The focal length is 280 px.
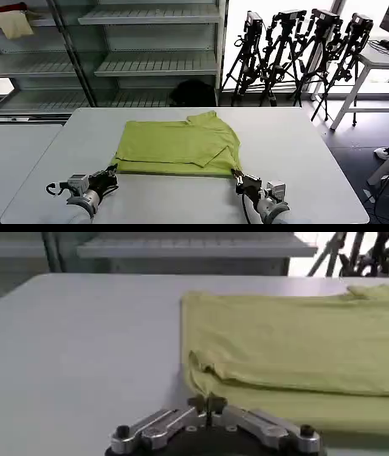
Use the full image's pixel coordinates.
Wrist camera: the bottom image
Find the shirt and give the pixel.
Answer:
(315, 357)

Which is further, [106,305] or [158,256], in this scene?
[158,256]

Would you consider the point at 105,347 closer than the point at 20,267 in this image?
Yes

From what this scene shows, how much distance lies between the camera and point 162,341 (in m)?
0.338

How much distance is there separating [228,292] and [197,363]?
0.227 metres

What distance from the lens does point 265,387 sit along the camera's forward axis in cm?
26.1

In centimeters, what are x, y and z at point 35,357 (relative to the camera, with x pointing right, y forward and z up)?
(-17.7, 30.5, -1.4)

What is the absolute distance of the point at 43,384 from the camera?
0.267m

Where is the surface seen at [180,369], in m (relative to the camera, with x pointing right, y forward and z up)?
(-0.015, 0.291, -0.027)

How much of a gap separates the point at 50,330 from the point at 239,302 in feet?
0.885

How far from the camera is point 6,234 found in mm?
1156

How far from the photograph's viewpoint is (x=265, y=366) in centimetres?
28.6

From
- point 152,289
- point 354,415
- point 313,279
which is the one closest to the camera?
point 354,415

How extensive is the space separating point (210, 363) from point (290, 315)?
17.5cm

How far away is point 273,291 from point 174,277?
0.189m

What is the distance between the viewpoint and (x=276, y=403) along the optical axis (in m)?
0.243

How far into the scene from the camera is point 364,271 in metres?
1.143

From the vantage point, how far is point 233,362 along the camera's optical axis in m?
0.291
